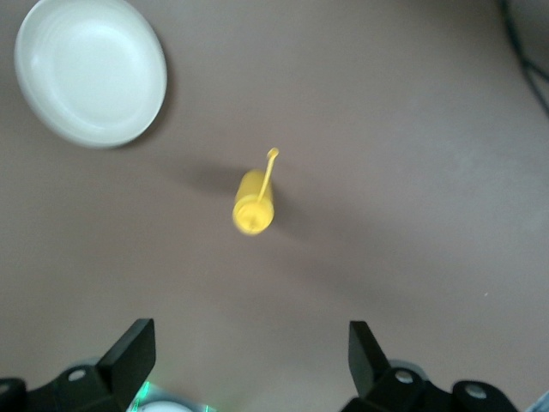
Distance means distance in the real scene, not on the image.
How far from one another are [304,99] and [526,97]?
1.078ft

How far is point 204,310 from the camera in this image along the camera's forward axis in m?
0.626

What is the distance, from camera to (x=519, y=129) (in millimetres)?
504

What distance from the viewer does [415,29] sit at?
459mm

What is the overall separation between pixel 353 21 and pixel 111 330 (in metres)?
0.687

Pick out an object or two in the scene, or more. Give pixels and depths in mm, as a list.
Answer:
- cream-white plate (90,71): 478 mm
- yellow bottle (254,202): 388 mm

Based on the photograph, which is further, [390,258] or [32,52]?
[390,258]

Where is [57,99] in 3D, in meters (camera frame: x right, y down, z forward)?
(-0.321, -0.157, 0.481)

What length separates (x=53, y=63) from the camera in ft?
1.541

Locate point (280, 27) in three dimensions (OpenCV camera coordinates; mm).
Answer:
(6, -250, 460)

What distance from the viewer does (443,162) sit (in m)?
0.523

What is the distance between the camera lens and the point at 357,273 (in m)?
0.594

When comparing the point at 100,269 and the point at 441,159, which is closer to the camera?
the point at 441,159

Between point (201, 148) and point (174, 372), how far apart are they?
18.61 inches

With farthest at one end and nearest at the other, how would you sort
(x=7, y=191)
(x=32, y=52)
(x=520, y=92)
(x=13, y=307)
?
1. (x=13, y=307)
2. (x=7, y=191)
3. (x=520, y=92)
4. (x=32, y=52)

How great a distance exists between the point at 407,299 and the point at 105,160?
1.900 ft

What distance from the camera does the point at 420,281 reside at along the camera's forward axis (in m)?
0.599

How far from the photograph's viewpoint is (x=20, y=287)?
61.3 cm
